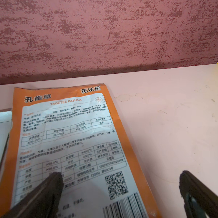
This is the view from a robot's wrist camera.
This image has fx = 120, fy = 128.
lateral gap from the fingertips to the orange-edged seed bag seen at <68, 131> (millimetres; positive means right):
-53
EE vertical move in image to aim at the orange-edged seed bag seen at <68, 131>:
up
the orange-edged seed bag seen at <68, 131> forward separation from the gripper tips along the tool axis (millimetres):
39
